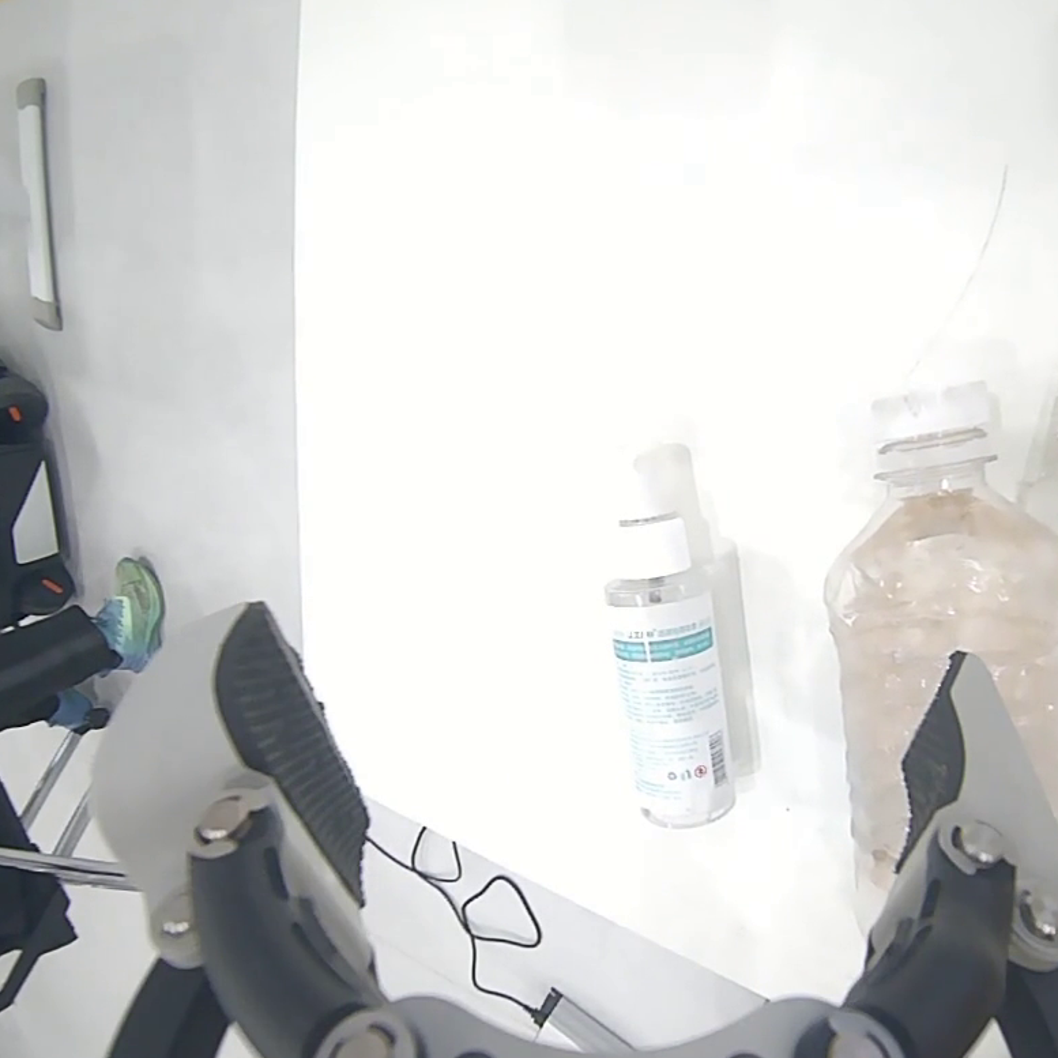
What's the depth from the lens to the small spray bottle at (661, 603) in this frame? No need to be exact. 23 centimeters
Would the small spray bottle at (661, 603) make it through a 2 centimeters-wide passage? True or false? false
